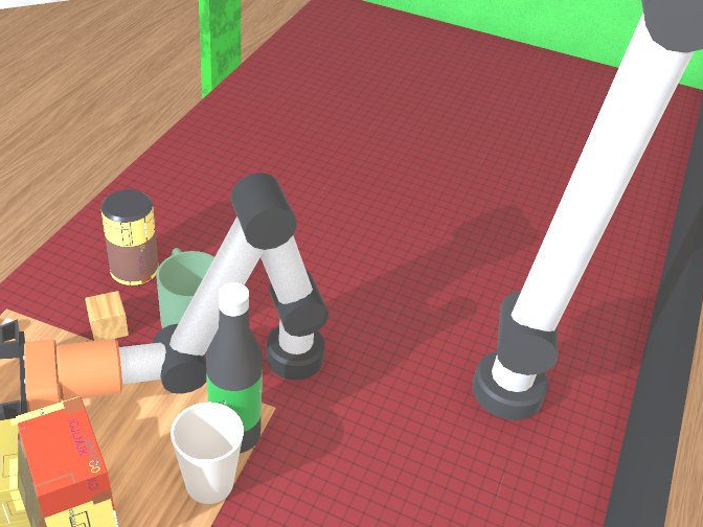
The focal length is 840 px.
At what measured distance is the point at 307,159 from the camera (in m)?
1.381

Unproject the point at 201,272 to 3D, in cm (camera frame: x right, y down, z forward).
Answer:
(-19.7, 1.2, 109.1)

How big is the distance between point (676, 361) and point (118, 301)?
655 millimetres

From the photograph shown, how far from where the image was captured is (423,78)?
1.601 m

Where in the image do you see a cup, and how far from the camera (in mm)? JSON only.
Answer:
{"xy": [207, 441], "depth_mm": 915}

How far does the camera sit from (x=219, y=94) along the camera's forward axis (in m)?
1.502

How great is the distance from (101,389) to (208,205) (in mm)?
426

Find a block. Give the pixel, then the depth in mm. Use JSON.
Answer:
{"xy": [107, 316], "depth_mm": 1031}

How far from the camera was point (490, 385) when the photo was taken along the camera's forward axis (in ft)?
3.344

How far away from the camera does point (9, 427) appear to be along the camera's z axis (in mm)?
812

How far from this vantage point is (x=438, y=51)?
168.3 cm

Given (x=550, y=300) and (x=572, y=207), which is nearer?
(x=572, y=207)

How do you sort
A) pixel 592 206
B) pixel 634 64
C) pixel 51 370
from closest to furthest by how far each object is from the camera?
pixel 634 64 < pixel 592 206 < pixel 51 370

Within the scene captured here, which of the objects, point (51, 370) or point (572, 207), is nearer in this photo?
point (572, 207)

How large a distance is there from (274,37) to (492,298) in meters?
0.787

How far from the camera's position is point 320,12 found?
1767 mm

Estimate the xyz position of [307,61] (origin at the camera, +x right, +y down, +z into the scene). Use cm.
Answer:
(-8.6, -39.1, 161.4)

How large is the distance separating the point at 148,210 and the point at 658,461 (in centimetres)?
66.3

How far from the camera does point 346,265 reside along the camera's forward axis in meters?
1.203
